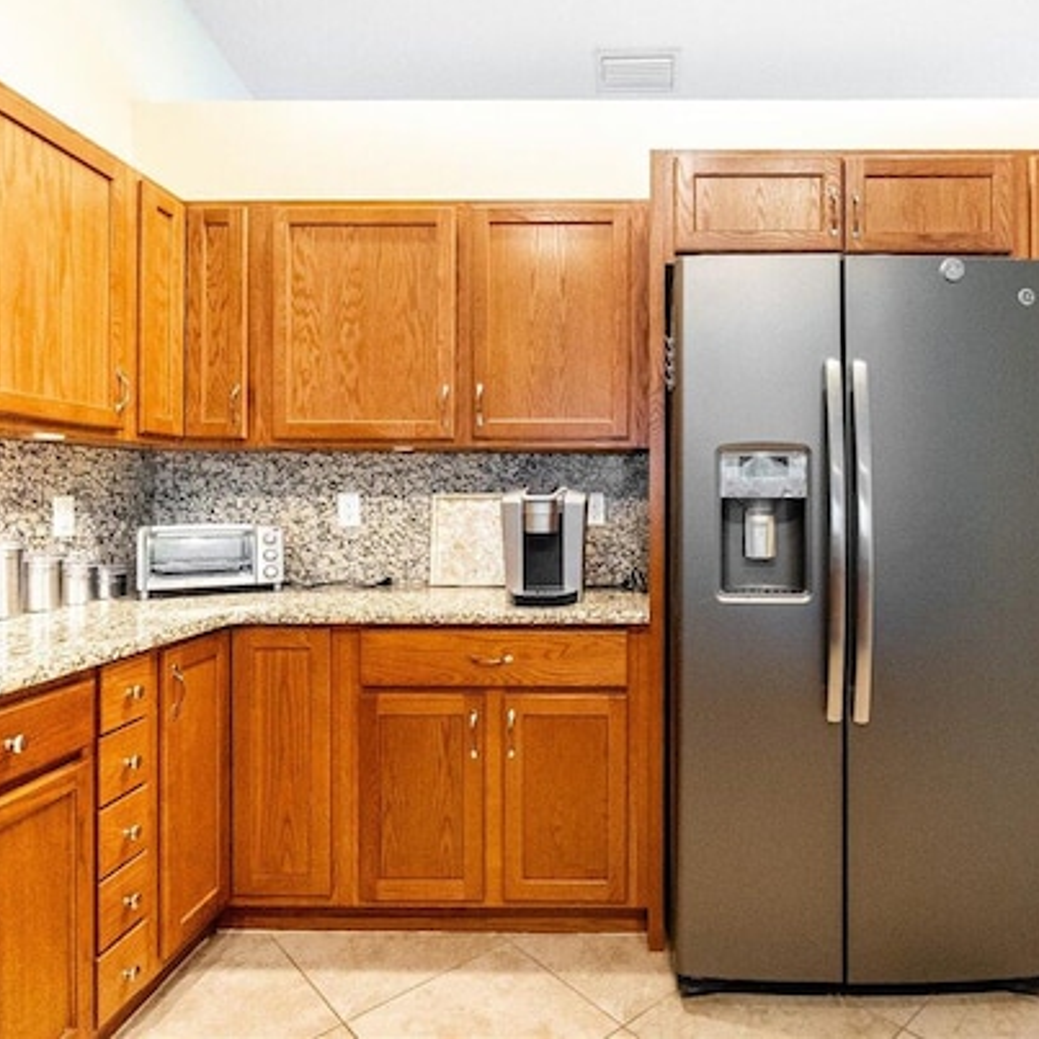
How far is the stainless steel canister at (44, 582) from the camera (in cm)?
213.3
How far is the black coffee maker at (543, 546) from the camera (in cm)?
231.8
